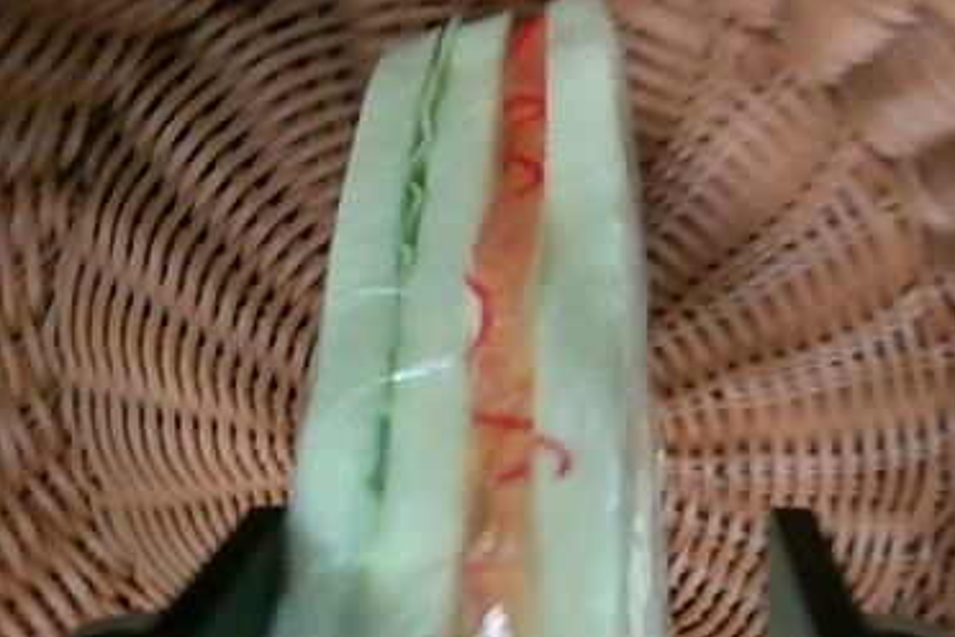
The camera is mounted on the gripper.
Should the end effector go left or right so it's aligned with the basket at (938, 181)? right
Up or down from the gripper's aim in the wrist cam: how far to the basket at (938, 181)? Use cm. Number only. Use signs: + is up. 5.4
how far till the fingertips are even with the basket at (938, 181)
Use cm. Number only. 3.3
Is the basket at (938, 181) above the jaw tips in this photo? yes
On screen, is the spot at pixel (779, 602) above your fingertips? no
